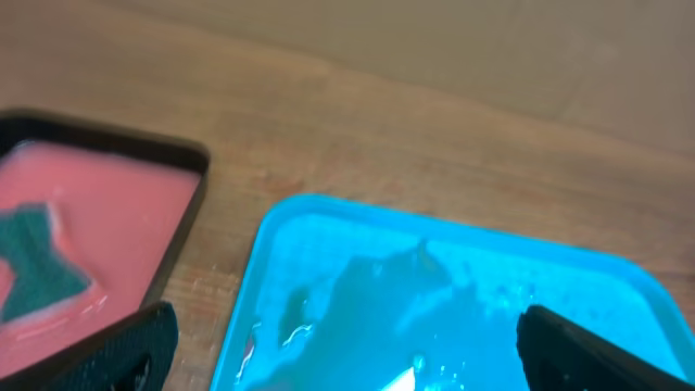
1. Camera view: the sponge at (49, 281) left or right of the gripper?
Left.
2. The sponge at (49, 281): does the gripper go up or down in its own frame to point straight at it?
Down.
